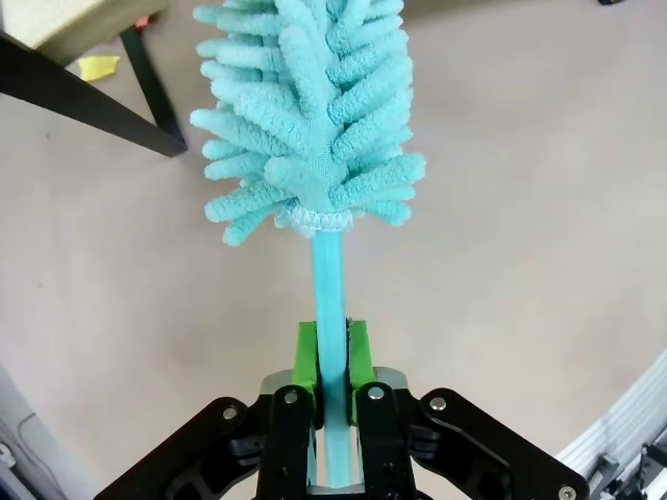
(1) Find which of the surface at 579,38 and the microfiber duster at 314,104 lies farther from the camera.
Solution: the surface at 579,38
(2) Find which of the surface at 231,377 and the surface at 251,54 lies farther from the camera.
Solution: the surface at 231,377
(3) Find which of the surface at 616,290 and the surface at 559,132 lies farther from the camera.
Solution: the surface at 616,290
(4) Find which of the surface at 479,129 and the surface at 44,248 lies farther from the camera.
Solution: the surface at 479,129
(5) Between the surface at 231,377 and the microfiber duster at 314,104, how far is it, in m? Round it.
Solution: approx. 0.19 m
